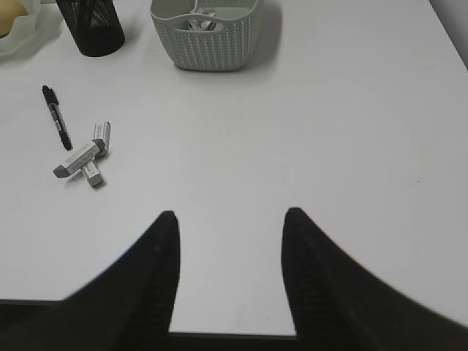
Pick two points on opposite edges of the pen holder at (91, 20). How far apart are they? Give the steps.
Real span ≈ 7.4 cm
Edge pixels: (71, 31), (116, 14)
Span in the image = √((116 - 71)² + (31 - 14)²) = 48 px
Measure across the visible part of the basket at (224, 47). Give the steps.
Real span ≈ 13.9 cm
Edge pixels: (159, 35), (258, 35)
Span in the image = 258 - 159 = 99 px
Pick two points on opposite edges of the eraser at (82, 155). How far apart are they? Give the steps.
Real span ≈ 6.4 cm
Edge pixels: (57, 176), (102, 140)
Span in the image = √((102 - 57)² + (176 - 140)²) = 58 px
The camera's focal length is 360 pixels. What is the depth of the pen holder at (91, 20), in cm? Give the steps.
Depth = focal length × real span / span in the image = 360 × 7.4 / 48 = 55.5 cm
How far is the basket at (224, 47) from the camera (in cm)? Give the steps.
Depth = focal length × real span / span in the image = 360 × 13.9 / 99 = 50.5 cm
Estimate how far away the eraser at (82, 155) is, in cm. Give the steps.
Depth = focal length × real span / span in the image = 360 × 6.4 / 58 = 39.7 cm
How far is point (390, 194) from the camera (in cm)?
37.9
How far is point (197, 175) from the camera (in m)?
0.415
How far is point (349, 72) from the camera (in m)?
0.505
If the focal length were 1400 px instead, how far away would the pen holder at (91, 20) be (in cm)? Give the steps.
Depth = focal length × real span / span in the image = 1400 × 7.4 / 48 = 215.8 cm
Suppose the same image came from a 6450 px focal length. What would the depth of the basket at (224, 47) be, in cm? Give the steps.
Depth = focal length × real span / span in the image = 6450 × 13.9 / 99 = 905.6 cm
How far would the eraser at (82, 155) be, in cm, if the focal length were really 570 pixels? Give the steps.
Depth = focal length × real span / span in the image = 570 × 6.4 / 58 = 62.9 cm
